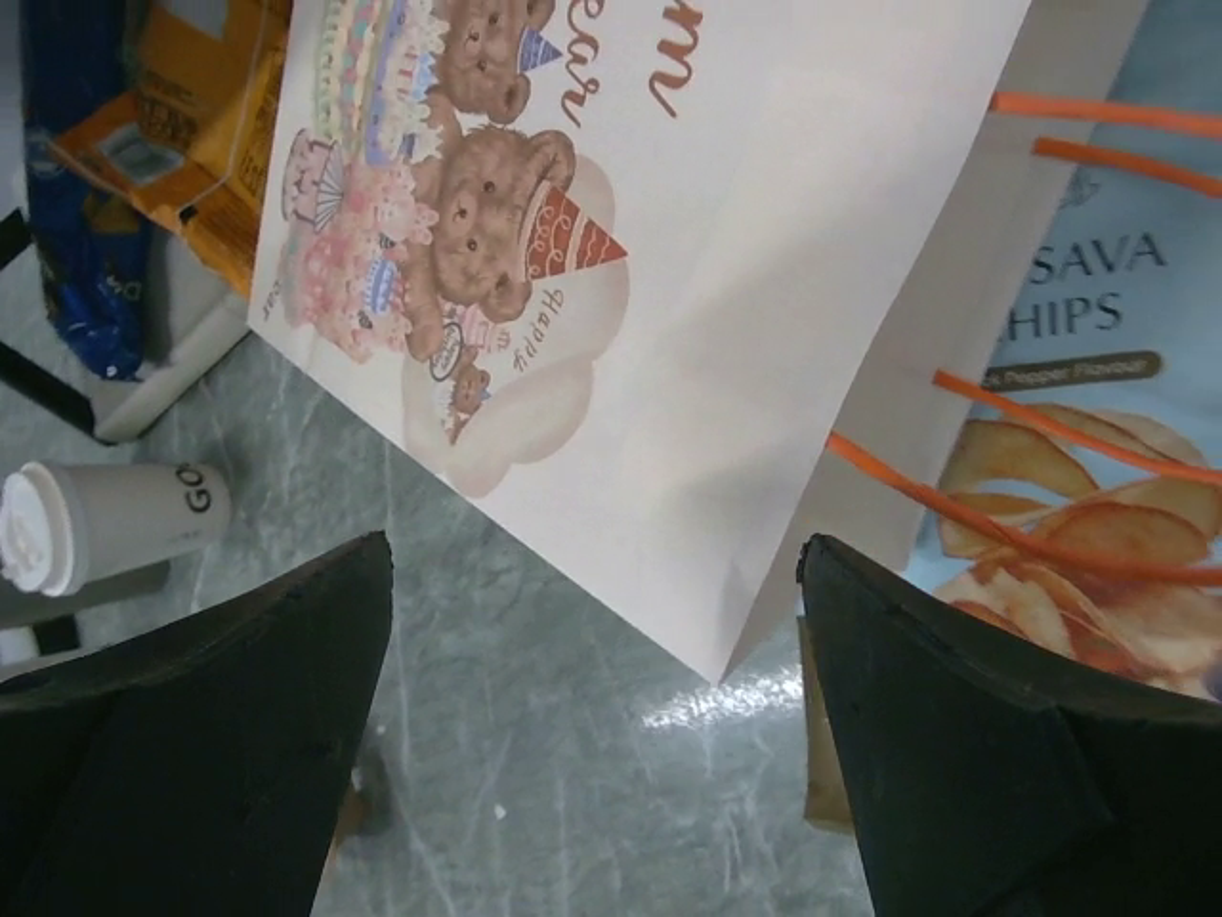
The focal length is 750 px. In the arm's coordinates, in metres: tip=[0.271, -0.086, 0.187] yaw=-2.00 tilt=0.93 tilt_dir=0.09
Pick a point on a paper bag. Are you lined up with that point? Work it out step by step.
Paper bag: at (592, 247)
Where the gripper would land if lowered vertically: (691, 518)
Offset right in the image ≈ -0.037 m
Offset up in the image ≈ 0.068 m
Image right, in the arm's axes = (cos(yaw), sin(yaw)) = (cos(-2.00), sin(-2.00)) = (-0.416, -0.909)
Image up, in the arm's axes = (-sin(yaw), cos(yaw)) = (0.909, -0.416)
Move = offset right × image right + offset up × image up = -0.037 × (-0.416, -0.909) + 0.068 × (0.909, -0.416) = (0.077, 0.005) m
Goal = tip + move = (0.271, -0.086) + (0.077, 0.005) = (0.348, -0.081) m
Length of the move = √(0.077² + 0.005²) = 0.077 m
Lined up (within 0.02 m)? 0.077 ≥ 0.02, so no
